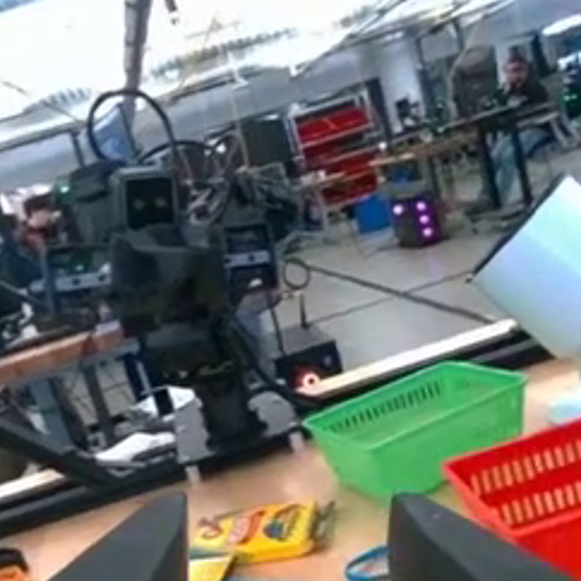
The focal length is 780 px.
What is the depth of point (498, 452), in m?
0.500
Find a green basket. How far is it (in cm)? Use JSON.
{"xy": [406, 450], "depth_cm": 57.1}
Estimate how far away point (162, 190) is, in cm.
62.8
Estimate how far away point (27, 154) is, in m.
4.095
